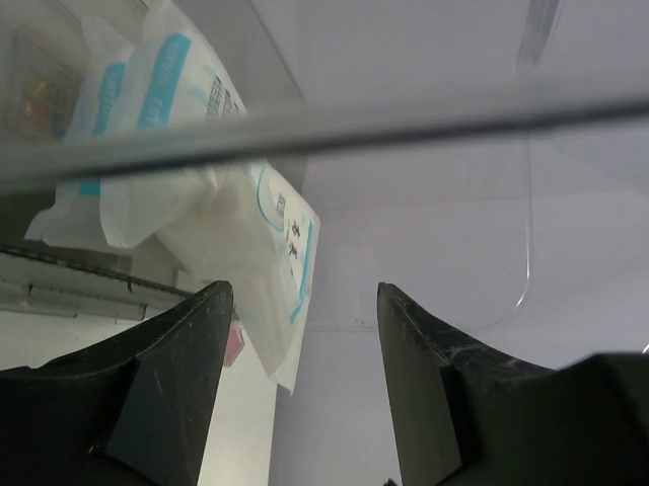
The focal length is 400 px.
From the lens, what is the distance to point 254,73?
0.936 feet

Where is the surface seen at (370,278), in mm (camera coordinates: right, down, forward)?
(99, 60, 737)

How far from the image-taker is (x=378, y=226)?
76.9cm

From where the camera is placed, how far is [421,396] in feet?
0.274

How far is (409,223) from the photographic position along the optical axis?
75.3cm

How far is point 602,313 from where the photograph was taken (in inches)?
23.93

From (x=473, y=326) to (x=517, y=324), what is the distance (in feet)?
0.224

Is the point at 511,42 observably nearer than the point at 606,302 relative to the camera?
Yes

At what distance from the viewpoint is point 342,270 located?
75.9cm

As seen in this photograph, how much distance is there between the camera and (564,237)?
0.662 m

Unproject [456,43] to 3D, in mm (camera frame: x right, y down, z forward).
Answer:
(79, -115, 222)

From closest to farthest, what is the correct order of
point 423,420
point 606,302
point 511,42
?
1. point 423,420
2. point 511,42
3. point 606,302

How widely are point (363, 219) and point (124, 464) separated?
729mm

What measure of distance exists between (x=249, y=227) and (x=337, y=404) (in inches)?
23.10

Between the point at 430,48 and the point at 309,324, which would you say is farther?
the point at 309,324

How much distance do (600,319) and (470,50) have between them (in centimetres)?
56.4

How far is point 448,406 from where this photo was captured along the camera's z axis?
0.066 metres

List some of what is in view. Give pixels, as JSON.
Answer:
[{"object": "pale-blue sachet packet", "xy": [202, 204]}]
